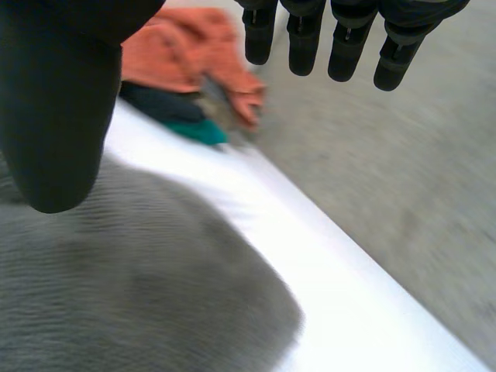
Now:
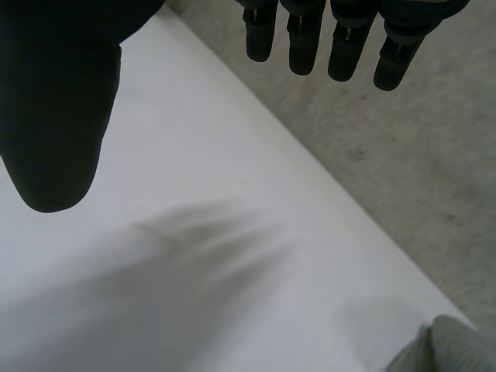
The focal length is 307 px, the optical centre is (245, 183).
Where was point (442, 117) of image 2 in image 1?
out of view
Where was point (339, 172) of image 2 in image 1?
[465, 331]
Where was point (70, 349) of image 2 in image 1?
out of view
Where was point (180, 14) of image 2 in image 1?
[252, 141]
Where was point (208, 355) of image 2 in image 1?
out of view
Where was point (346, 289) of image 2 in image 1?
out of view
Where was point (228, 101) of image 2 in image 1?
[325, 249]
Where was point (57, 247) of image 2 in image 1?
out of view
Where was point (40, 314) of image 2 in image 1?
out of view
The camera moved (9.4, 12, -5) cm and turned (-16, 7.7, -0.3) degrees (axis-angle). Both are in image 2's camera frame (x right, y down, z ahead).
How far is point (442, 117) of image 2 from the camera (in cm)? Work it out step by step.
Match in image 1: out of view, so can't triangulate
Depth by eye ~ 55.3 cm
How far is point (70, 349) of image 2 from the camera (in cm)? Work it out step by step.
Match in image 1: out of view, so can't triangulate
Depth by eye ~ 14.3 cm
